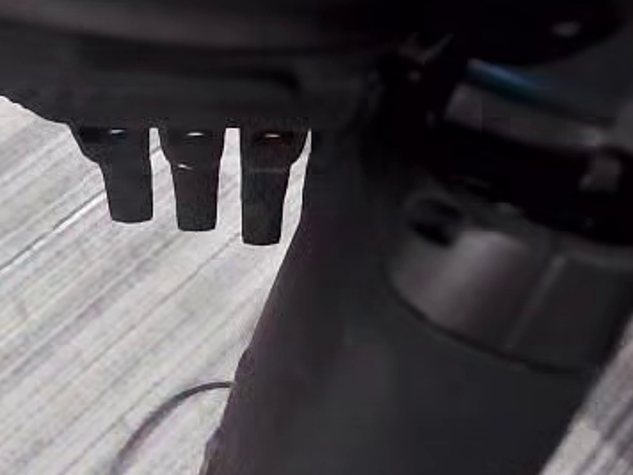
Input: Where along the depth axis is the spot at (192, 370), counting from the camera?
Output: About 57.6 centimetres from the camera.
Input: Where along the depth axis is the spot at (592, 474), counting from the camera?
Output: That's 66.4 centimetres.
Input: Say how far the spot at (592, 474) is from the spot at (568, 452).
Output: Somewhere around 3.7 centimetres.
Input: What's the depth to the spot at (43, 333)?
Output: Estimated at 54.9 centimetres.
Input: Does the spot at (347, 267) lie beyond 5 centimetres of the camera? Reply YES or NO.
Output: YES
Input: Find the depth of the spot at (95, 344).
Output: It's roughly 55.8 centimetres from the lens.
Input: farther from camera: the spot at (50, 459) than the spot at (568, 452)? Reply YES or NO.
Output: NO
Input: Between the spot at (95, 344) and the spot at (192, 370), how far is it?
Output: Looks like 11.0 centimetres.
